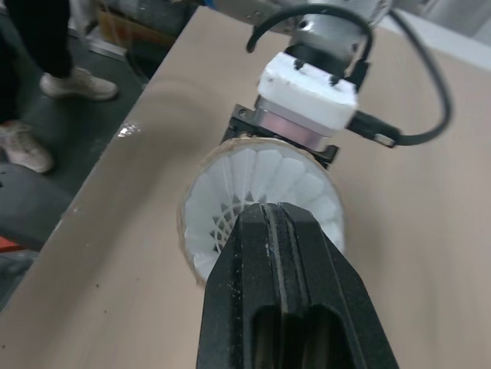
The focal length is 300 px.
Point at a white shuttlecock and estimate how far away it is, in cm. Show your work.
Location: (246, 172)
Edges: (178, 218), (333, 185)
Size in the image = √((333 - 178)² + (218 - 185)²) = 158 px
True size ≈ 6.4 cm
Depth = focal length · true size / size in the image = 300 · 6.4 / 158 = 12.2 cm
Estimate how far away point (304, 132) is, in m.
0.147
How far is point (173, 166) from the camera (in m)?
0.287
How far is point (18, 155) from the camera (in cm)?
102.2
